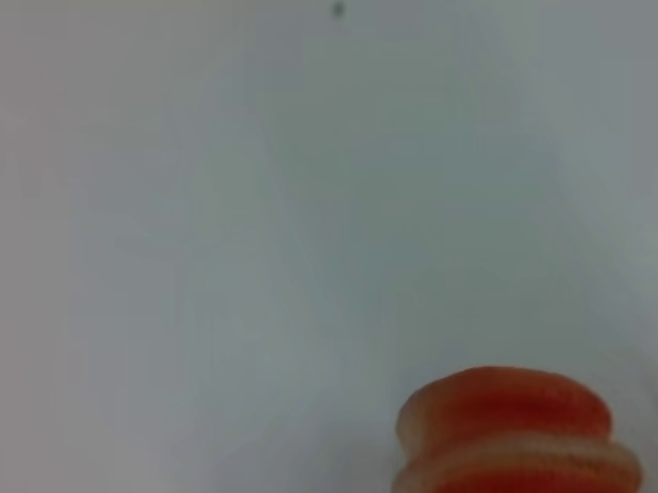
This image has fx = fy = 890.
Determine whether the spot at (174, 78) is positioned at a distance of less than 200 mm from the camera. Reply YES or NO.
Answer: NO
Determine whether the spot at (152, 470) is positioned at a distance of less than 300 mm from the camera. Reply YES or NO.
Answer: YES
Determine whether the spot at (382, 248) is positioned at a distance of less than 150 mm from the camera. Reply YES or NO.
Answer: NO
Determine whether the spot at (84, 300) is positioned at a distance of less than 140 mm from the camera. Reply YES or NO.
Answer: NO
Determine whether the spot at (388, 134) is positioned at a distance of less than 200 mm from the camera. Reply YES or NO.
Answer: NO
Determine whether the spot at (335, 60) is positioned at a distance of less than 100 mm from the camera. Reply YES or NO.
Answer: NO
